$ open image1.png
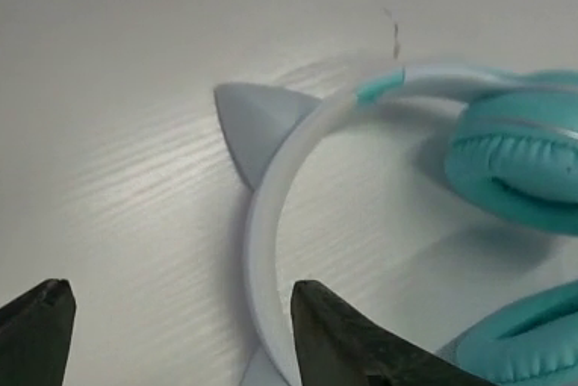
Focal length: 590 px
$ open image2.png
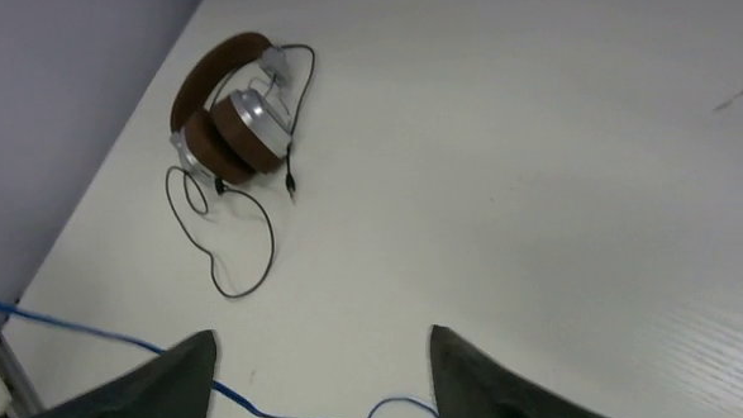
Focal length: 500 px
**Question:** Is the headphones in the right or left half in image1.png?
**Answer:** right

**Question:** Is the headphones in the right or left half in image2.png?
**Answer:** left

